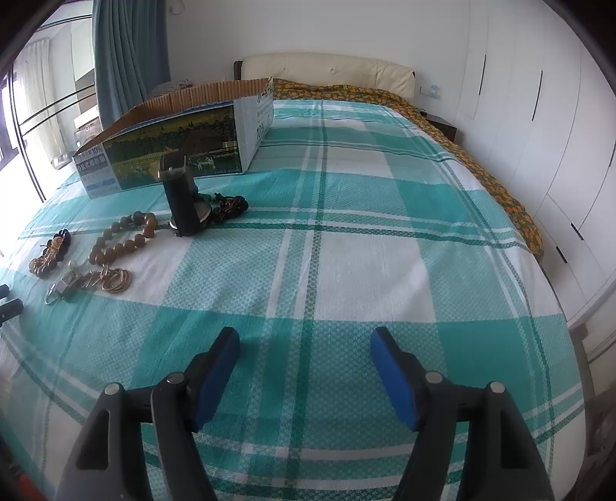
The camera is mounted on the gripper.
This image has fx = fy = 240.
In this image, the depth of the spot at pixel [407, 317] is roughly 12.6cm.
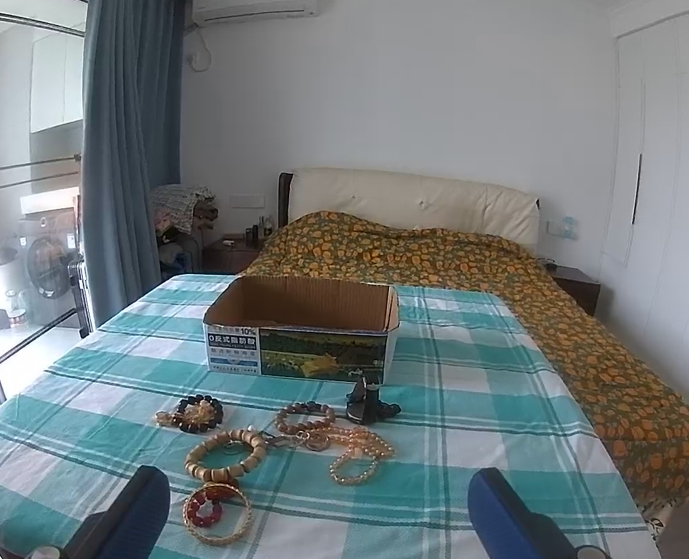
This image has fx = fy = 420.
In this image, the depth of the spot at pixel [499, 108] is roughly 252.9cm.
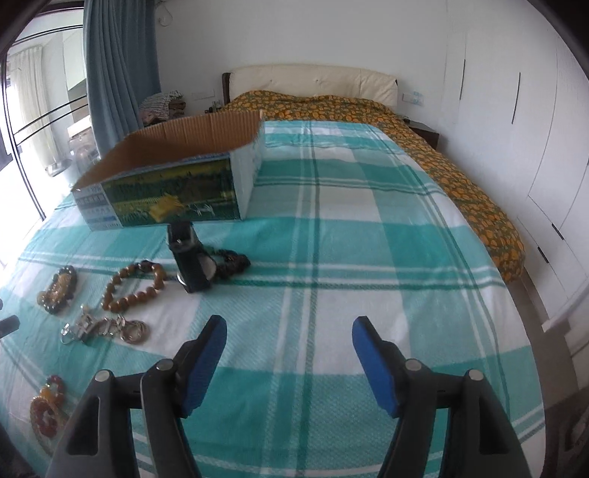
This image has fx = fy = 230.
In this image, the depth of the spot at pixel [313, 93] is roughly 186.0cm.
